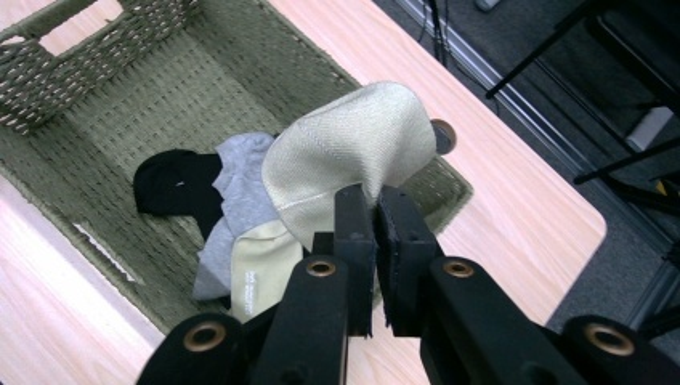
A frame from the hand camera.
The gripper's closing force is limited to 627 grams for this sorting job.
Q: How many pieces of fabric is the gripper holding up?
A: Just one
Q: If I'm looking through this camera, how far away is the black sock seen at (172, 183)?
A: 37.8 cm.
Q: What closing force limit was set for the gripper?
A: The closing force limit is 627 grams.
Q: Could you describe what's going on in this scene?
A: A black robotic gripper is holding a piece of cream fabric over a woven container on a light wooden table. Black, grey and cream garments lie inside the container. Dark carpet and some furniture legs are visible beyond the table.
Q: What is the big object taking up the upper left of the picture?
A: It is a woven olive-green basket with a handle opening.
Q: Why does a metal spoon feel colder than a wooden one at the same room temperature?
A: Metal conducts heat away from your hand faster than wood does.
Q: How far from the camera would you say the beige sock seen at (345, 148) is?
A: 11.8 cm.
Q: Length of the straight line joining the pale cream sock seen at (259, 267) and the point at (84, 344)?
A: 19.1 cm.
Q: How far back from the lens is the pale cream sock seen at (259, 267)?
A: 36.1 cm.
